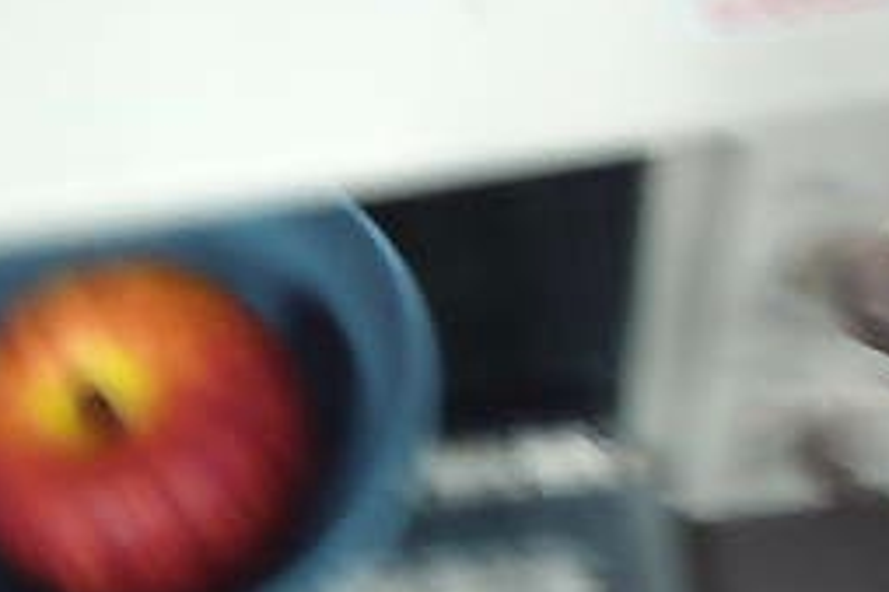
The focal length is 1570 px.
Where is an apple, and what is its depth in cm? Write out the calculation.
Position in the image: (134, 453)
Opposite edges: (5, 313), (260, 568)
Apparent size = sqrt((260 - 5)^2 + (568 - 313)^2) = 361 px
Actual size: about 7.3 cm
Distance = focal length * actual size / apparent size = 1570 * 7.3 / 361 = 31.7 cm
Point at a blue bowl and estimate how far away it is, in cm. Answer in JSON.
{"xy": [320, 271], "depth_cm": 32.4}
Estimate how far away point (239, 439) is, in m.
0.31
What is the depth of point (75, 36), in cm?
26.3
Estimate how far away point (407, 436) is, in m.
0.31
